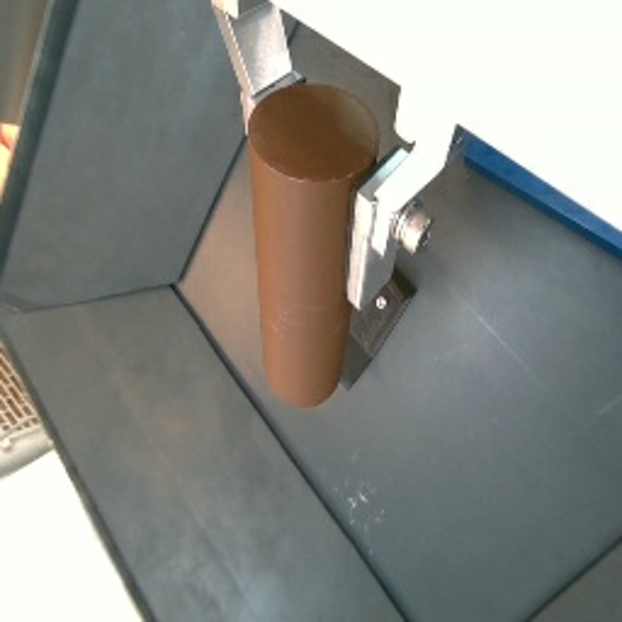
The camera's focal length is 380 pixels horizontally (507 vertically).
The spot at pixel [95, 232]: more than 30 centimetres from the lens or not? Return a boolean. True
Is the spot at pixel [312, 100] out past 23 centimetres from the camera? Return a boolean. False
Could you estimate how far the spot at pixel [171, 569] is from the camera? Approx. 43.0 centimetres.
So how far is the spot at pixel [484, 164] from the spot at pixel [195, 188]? Approx. 34.9 centimetres.
